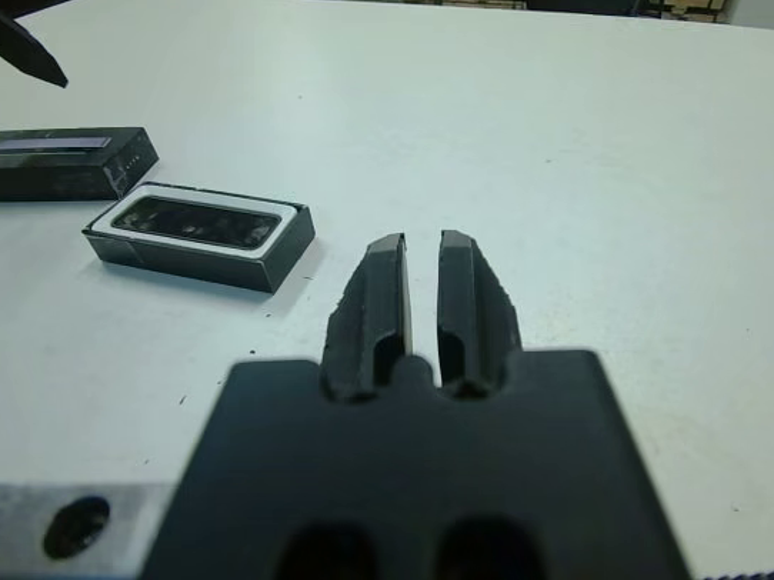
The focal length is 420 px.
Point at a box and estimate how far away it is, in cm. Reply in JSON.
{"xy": [260, 267], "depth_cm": 20.1}
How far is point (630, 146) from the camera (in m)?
0.313
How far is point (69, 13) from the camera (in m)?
0.643
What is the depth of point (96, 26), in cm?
57.7
